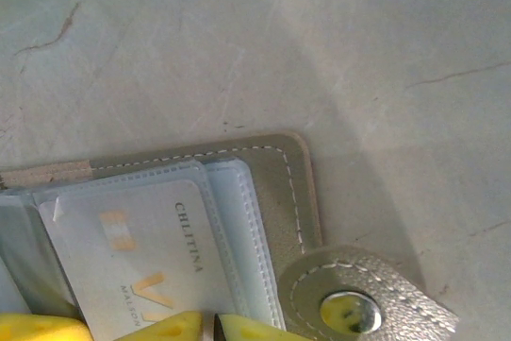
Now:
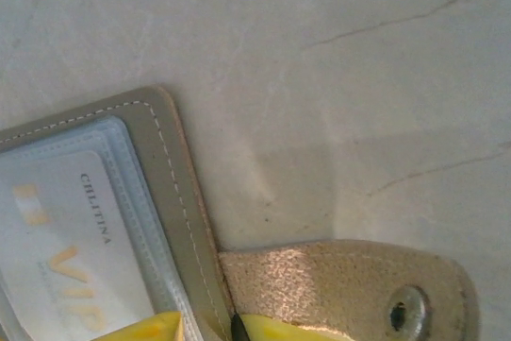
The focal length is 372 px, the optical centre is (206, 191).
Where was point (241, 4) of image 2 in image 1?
[343, 41]
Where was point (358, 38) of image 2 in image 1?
[473, 78]
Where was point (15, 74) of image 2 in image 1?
[94, 102]
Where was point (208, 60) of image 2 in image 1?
[302, 96]
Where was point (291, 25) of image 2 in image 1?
[397, 64]
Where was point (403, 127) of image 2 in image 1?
out of view
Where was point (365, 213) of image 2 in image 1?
[467, 253]
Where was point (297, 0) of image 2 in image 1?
[406, 39]
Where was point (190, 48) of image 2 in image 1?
[284, 83]
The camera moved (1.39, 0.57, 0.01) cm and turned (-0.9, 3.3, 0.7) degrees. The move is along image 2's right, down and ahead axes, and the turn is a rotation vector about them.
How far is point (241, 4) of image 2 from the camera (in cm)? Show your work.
Same point in image 1: (343, 41)
Lens distortion: small
Without the rotation = (343, 41) rotated by (0.9, -3.3, -0.7) degrees = (318, 36)
Shift in x = 318 - 241 = 77 px
Pixels from centre = 318 - 206 = 112 px
Depth = (focal length * move right - pixels from centre * move ahead) / shift = (372 * 1.39 - 112 * 0.01) / 77 = (517.08 - 1.12) / 77 = 515.96 / 77 = 6.7 cm
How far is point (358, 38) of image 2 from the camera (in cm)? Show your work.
Same point in image 1: (473, 78)
Lens distortion: small
Without the rotation = (473, 78) rotated by (0.9, -3.3, -0.7) degrees = (442, 73)
Shift in x = 442 - 358 = 84 px
Pixels from centre = 442 - 206 = 236 px
Depth = (focal length * move right - pixels from centre * move ahead) / shift = (372 * 1.39 - 236 * 0.01) / 84 = (517.08 - 2.36) / 84 = 514.72 / 84 = 6.1 cm
